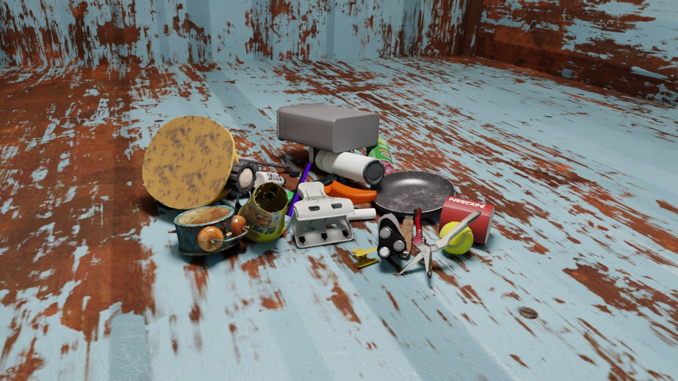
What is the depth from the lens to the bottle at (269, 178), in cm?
119.1
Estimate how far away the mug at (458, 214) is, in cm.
103.5
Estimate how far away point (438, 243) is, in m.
0.921
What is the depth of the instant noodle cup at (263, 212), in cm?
95.9
